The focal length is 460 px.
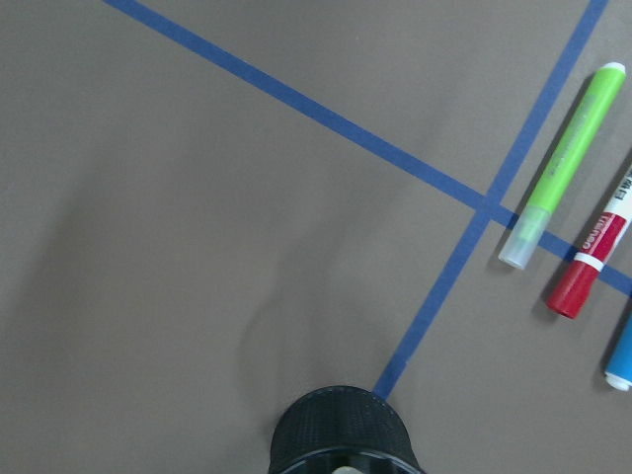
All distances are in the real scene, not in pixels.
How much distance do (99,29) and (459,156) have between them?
0.236 metres

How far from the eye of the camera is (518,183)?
0.274 metres

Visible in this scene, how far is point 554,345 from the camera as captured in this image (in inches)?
10.59

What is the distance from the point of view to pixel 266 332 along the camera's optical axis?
27.3 cm

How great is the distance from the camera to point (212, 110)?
0.280 m

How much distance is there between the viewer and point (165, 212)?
278 millimetres

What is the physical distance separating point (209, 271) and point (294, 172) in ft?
0.257

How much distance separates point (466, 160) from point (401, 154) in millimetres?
39

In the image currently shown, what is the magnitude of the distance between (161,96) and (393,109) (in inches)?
5.59

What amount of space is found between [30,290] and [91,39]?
0.159m

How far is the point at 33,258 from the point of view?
0.914ft

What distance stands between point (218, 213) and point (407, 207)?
0.113m

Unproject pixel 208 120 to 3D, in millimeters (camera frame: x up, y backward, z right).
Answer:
(72, -280, -65)

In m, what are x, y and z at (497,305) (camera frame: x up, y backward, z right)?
(-0.039, -0.271, 0.107)

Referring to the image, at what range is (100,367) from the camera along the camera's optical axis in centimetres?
27.5

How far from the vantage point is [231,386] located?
272 mm

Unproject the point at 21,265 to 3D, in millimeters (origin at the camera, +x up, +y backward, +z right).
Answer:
(-16, -278, -180)

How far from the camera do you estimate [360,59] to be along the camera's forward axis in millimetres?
279
